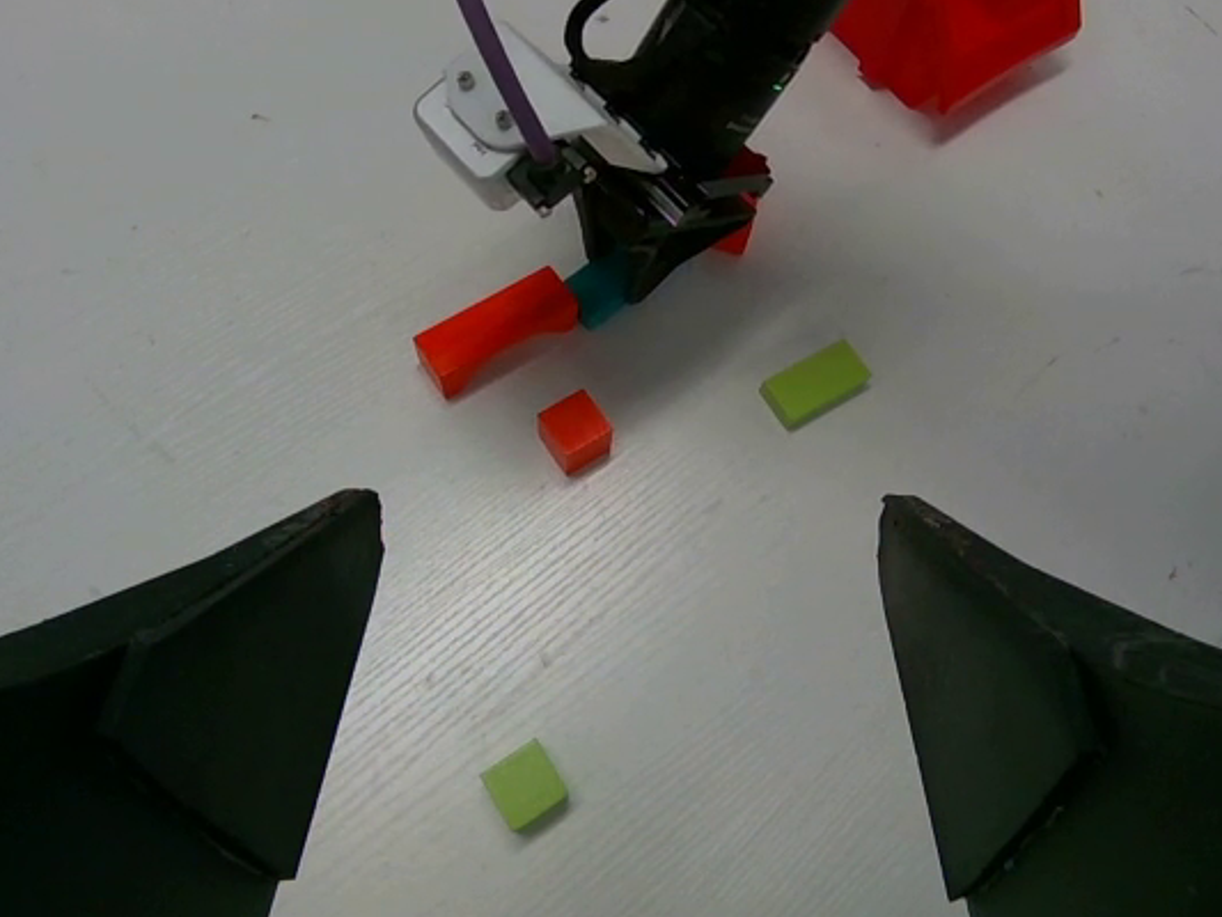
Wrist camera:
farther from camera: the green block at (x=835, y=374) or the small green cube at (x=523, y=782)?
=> green block
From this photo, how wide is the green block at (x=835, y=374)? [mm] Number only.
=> 27
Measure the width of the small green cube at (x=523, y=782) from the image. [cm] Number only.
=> 2.6
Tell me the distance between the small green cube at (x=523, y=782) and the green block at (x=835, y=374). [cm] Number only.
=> 23.4
